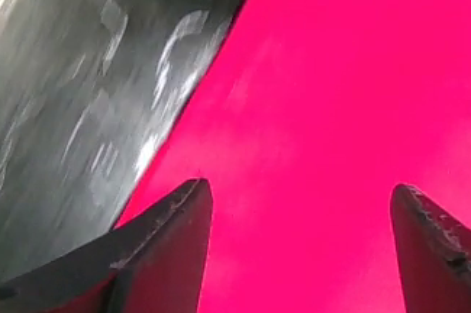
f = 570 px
Work out how far the gripper fingertips are from the magenta cloth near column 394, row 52. Answer in inches.
Answer: 5.6
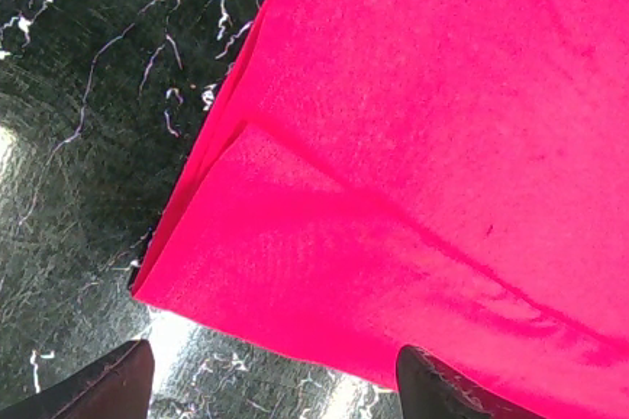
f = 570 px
Work out how far the gripper fingertips are from the magenta cloth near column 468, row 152. Answer in inches.
Answer: 9.5
